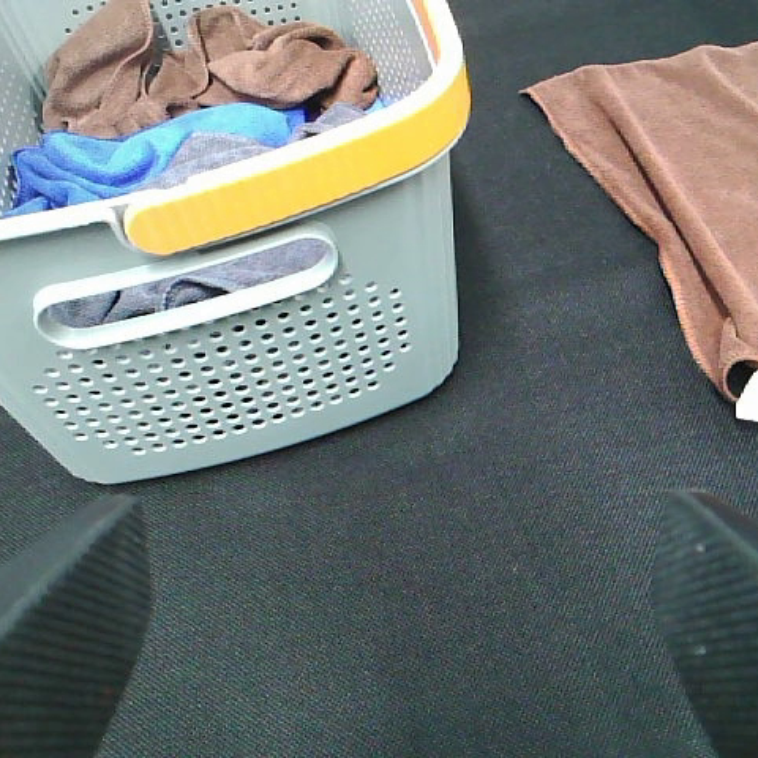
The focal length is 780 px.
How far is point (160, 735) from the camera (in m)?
0.34
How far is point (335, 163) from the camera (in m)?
0.29
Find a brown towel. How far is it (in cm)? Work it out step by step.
Location: (239, 59)
Edge pixels: (48, 68), (375, 68)
Size in the image = 375 - 48 = 327 px
True size ≈ 23.0 cm
Distance = focal length × true size / size in the image = 780 × 23.0 / 327 = 54.9 cm
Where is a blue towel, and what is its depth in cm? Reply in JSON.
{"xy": [71, 169], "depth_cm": 47.5}
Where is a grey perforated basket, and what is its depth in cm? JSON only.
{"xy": [278, 363], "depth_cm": 37.2}
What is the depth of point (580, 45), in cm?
65.1
